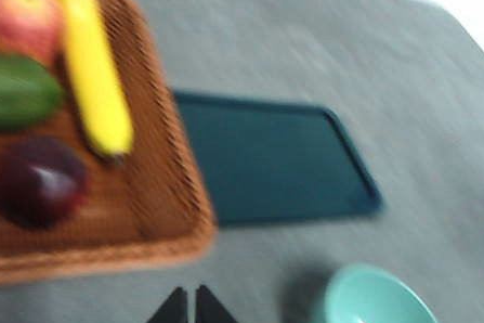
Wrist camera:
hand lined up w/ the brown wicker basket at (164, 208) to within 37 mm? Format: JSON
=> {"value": false}
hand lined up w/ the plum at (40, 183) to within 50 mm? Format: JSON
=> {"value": false}
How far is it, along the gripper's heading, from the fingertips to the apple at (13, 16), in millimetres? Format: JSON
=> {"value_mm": 283}
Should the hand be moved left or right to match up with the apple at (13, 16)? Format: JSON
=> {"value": "left"}
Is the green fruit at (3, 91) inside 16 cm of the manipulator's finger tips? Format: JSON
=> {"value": false}
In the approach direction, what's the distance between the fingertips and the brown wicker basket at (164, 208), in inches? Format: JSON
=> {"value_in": 9.4}
